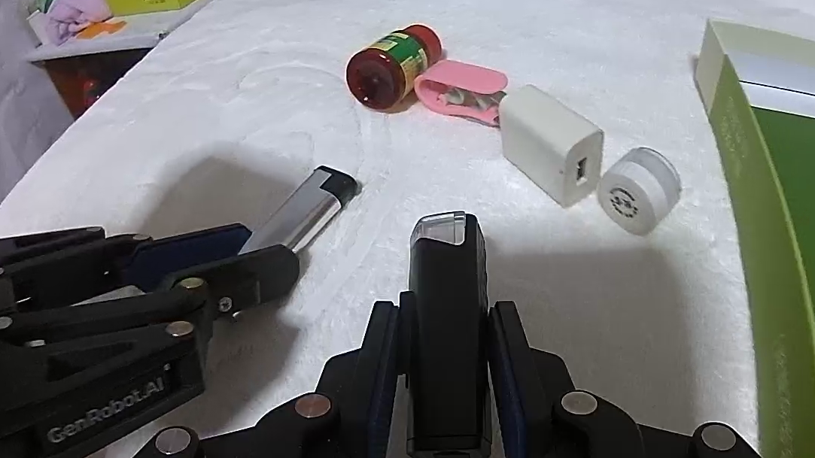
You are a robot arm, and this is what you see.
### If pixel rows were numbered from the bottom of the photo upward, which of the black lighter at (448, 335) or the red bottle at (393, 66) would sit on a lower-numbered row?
The black lighter

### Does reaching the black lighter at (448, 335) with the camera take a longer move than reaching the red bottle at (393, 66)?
No

